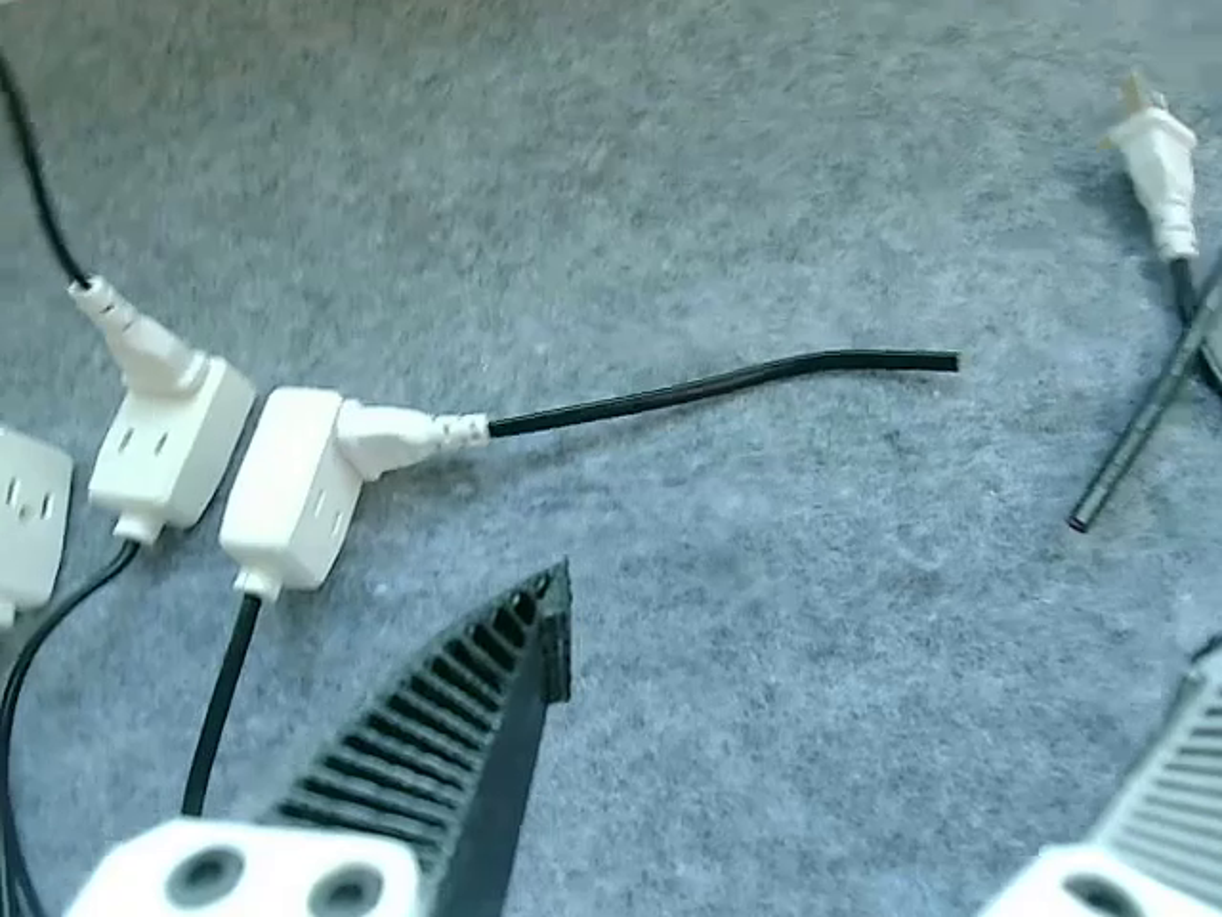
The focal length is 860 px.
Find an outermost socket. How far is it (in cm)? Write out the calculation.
Pixel: (23, 505)
Edges: (36, 440), (36, 606)
Apparent size = 606 - 440 = 166 px
Physical size ≈ 4.8 cm
Depth = focal length × physical size / apparent size = 860 × 4.8 / 166 = 24.9 cm
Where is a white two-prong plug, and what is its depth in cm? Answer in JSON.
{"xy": [403, 436], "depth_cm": 23.2}
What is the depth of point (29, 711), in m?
0.239
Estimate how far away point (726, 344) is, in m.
0.247
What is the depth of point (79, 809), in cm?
22.5
